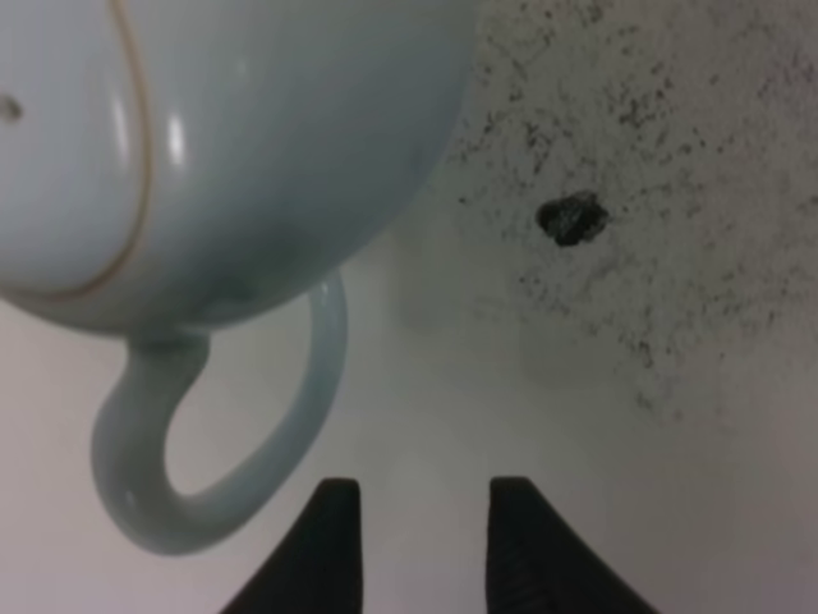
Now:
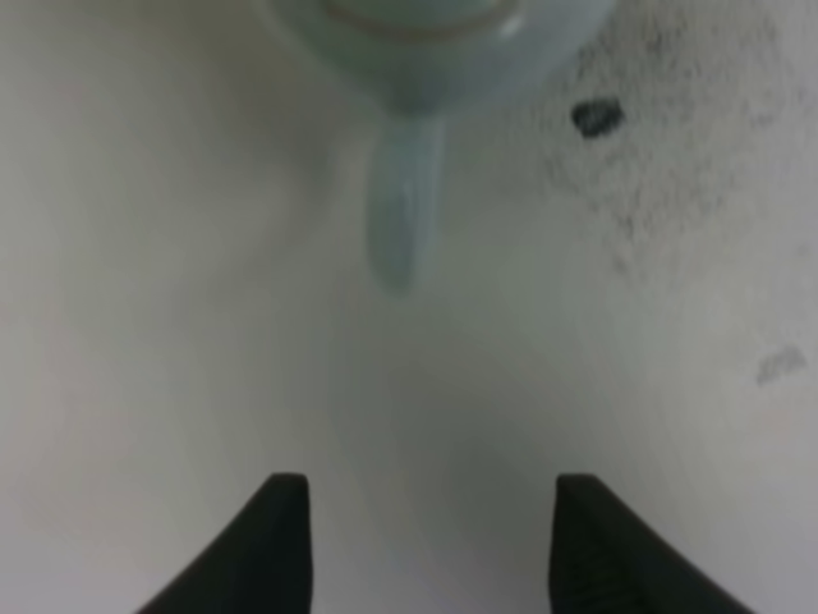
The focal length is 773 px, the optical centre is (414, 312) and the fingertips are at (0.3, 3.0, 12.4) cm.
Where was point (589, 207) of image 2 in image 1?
[587, 330]
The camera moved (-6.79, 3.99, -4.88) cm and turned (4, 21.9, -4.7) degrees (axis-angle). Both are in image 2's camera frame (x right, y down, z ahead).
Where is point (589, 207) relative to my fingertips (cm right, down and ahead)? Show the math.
In image 1: (587, 330)
Lens distortion: small
Corrected for the turn = (587, 330) rotated by (-4, -21.9, 4.7) degrees = (284, 386)
Disparity in x = 284 - 589 = -305 px
Pixels from centre = 284 - 414 = -130 px
Depth = (focal length * move right - pixels from centre * move ahead) / disparity = (773 * (-6.79) - (-130) * (-4.88)) / (-305) = (-5248.67 - 634.4) / (-305) = -5883.07 / (-305) = 19.3 cm
Right of the camera = (x - centre x) * depth / focal length = (589 - 414) * 19.3 / 773 = 4.4 cm
Down from the camera = (y - centre y) * depth / focal length = (207 - 312) * 19.3 / 773 = -2.6 cm
Offset = (right, down, depth) - fingertips = (4.4, -2.6, 19.3) - (0.3, 3.0, 12.4) = (4.1, -5.6, 6.9) cm
Between the fingers? no
